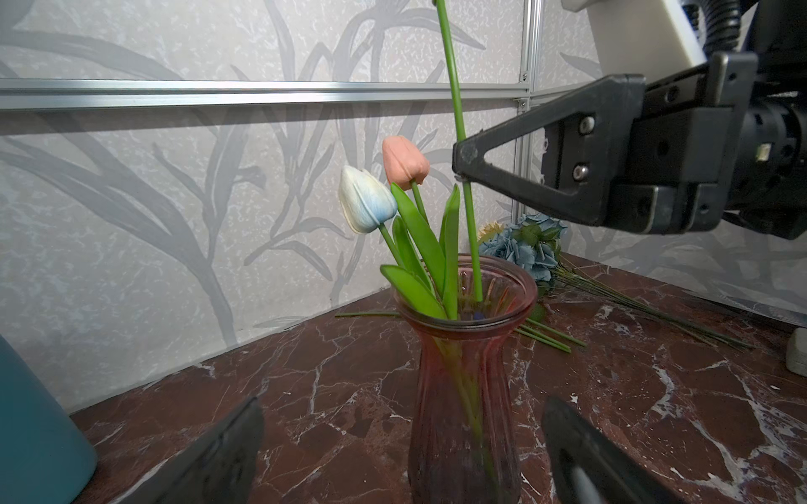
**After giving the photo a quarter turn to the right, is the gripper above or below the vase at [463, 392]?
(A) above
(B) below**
A

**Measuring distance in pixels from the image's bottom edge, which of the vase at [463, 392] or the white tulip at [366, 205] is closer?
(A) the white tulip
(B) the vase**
B

